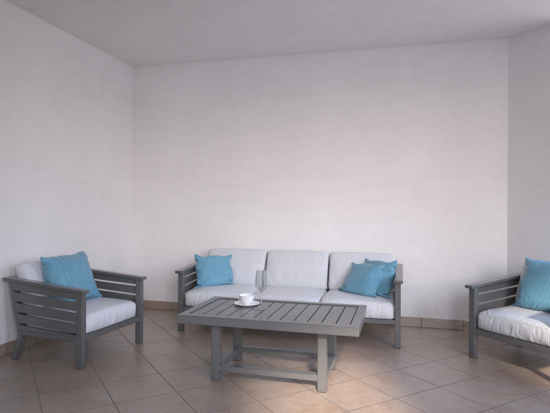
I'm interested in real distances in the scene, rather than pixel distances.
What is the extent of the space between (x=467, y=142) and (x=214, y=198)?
2777 millimetres

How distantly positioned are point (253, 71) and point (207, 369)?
3.27 m

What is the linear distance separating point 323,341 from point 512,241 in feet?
8.32

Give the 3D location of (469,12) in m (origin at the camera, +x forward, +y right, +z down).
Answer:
(4.07, 1.67, -1.66)

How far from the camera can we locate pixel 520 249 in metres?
4.56

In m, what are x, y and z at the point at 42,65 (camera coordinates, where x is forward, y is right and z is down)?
(4.30, -2.09, -1.27)

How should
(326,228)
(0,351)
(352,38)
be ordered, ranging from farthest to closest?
(326,228) → (352,38) → (0,351)

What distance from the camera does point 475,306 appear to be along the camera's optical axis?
3.91 m

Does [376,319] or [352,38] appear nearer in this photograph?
[376,319]

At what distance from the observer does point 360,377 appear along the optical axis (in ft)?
11.3

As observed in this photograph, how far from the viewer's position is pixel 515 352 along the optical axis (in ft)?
13.4

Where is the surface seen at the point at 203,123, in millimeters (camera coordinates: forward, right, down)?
(5509, -823, -960)

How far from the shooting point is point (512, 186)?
4.64m

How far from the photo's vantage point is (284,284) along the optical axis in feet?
16.2

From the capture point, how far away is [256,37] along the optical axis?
186 inches

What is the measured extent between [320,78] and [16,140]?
9.91 feet

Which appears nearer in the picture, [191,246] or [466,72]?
[466,72]

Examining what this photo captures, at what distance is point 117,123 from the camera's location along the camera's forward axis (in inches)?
214

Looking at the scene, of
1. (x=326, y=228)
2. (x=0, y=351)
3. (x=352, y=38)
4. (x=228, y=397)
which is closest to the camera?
(x=228, y=397)

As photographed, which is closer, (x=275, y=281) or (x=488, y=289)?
(x=488, y=289)

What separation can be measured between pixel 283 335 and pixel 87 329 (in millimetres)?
1795

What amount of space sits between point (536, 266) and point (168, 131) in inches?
159

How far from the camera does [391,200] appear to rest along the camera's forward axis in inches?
195
